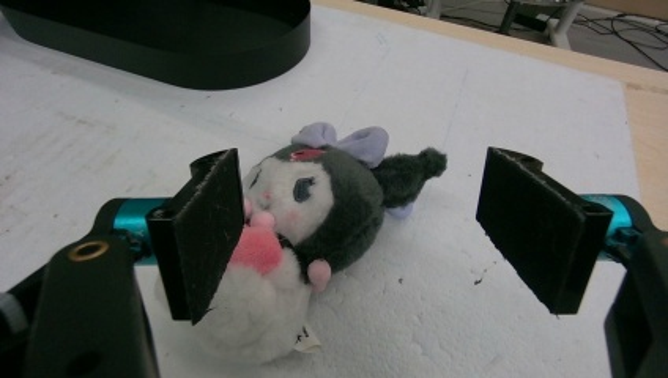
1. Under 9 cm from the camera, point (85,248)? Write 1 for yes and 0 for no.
1
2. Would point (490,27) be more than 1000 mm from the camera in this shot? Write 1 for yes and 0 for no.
1
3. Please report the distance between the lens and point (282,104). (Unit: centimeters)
Close to 25.3 cm.
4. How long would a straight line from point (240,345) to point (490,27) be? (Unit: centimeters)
That's roughly 199.4 cm.
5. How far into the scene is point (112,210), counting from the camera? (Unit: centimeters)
Its depth is about 8.2 cm.
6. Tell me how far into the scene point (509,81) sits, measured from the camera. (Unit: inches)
Point (509,81) sits about 11.2 in away.
